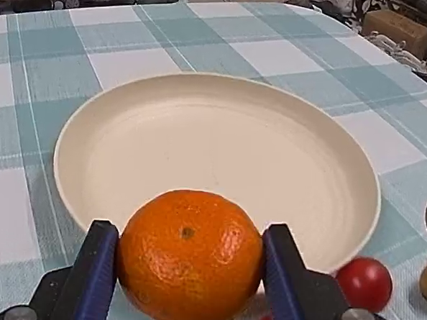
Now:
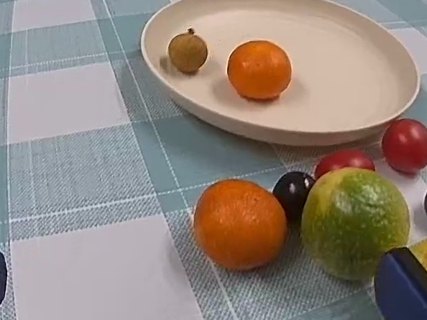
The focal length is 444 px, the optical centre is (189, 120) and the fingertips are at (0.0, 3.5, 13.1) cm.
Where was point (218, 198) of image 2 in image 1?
out of view
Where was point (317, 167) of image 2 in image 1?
out of view
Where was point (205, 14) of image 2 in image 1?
[138, 104]
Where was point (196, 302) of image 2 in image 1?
out of view
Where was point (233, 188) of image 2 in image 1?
out of view
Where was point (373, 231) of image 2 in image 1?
out of view
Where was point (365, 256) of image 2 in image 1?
out of view
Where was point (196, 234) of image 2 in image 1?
out of view
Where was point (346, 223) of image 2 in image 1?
out of view
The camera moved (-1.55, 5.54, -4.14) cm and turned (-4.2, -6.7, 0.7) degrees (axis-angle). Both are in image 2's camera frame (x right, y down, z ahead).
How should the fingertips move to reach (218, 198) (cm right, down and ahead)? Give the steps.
In image 1: out of view, so can't triangulate
Depth by eye ≈ 18.2 cm
Right of the camera = (x - centre x) × depth / focal length = (218 - 189) × 18.2 / 444 = 1.2 cm
Down from the camera = (y - centre y) × depth / focal length = (198 - 120) × 18.2 / 444 = 3.2 cm
Offset = (right, down, depth) - fingertips = (1.2, 3.2, 18.2) - (0.0, 3.5, 13.1) = (1.2, -0.3, 5.1) cm
Is that point where the fingertips would close? no
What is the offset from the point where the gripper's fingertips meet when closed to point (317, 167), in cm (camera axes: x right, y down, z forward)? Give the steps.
In image 1: out of view, so can't triangulate
Depth by eye ≈ 21.8 cm
Right of the camera ≈ 6.5 cm
Down from the camera ≈ 2.4 cm
Offset = (right, down, depth) - fingertips = (6.5, 2.4, 21.8) - (0.0, 3.5, 13.1) = (6.5, -1.1, 8.7) cm
Is that point where the fingertips would close? no
